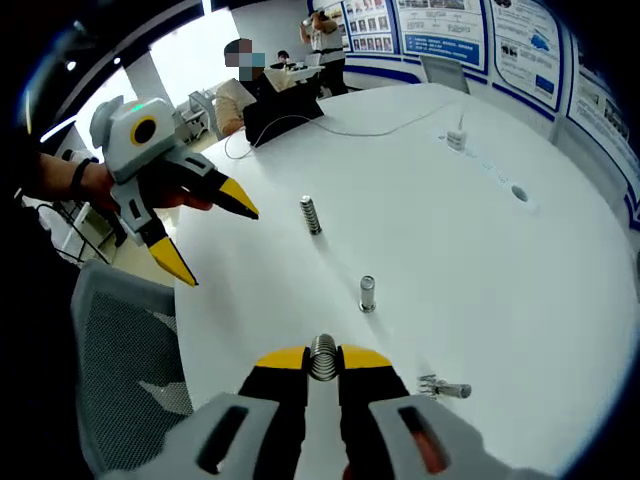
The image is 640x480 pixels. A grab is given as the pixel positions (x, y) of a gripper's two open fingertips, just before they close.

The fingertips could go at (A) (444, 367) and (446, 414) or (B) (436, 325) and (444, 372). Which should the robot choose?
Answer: A

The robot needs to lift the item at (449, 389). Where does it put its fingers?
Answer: [[443, 408], [454, 371]]

